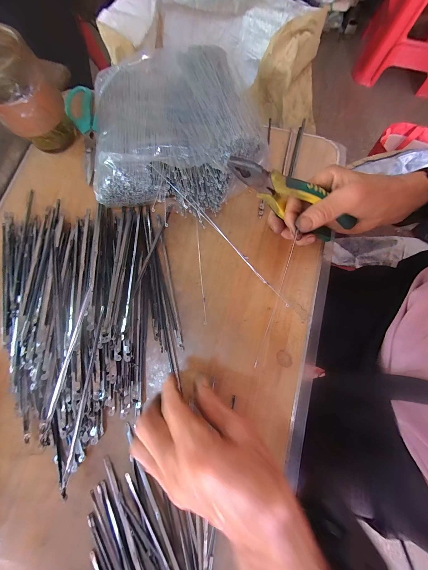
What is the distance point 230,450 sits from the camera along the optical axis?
6.03 inches

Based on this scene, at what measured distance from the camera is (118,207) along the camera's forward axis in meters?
0.30

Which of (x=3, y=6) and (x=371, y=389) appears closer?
(x=371, y=389)

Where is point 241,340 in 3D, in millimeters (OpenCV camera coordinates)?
(35, 70, 269)

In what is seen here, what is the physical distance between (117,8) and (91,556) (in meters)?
0.70

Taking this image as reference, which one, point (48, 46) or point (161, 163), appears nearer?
point (161, 163)

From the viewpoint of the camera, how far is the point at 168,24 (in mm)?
351

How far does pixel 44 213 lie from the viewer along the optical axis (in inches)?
11.96

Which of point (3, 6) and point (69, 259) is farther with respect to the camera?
point (3, 6)

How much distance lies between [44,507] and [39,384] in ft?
0.46

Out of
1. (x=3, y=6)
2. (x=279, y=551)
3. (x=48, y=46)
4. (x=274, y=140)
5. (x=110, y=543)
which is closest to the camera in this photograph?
(x=279, y=551)

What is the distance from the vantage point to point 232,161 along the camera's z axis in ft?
0.71

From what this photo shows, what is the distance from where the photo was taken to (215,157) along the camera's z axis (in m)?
0.27

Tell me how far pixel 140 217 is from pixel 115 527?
1.178ft

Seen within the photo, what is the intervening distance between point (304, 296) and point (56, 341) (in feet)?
0.98

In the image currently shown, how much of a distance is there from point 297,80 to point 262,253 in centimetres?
28.7

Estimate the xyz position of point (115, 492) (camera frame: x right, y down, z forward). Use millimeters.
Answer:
(-107, 225, 231)

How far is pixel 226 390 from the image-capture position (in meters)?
0.26

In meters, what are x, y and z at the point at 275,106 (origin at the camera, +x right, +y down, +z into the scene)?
(0.103, -0.299, 0.356)

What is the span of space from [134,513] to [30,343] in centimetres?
21.4

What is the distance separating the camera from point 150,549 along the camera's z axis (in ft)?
0.71

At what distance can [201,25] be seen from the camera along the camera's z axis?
0.35m

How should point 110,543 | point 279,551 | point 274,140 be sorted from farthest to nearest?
point 274,140 > point 110,543 > point 279,551
